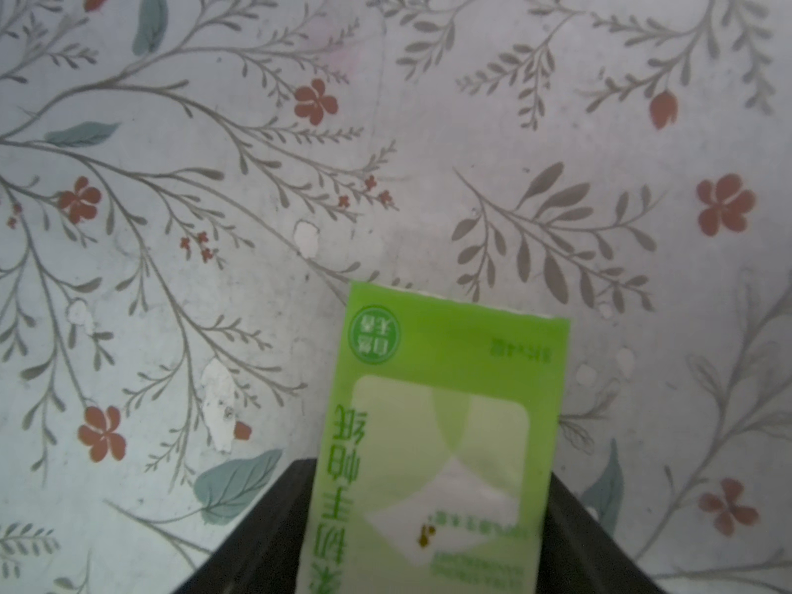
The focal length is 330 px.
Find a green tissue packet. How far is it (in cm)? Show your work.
Position in the image: (431, 491)
Opposite edges: (323, 436), (550, 470)
Apparent size = √((550 − 323)² + (470 − 436)²) = 230 px
Actual size ≈ 5.2 cm
Depth = focal length × actual size ÷ apparent size = 330 × 5.2 ÷ 230 = 7.5 cm
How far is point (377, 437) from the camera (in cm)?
7.6
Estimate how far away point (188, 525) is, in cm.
10.9
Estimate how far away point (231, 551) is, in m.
0.063
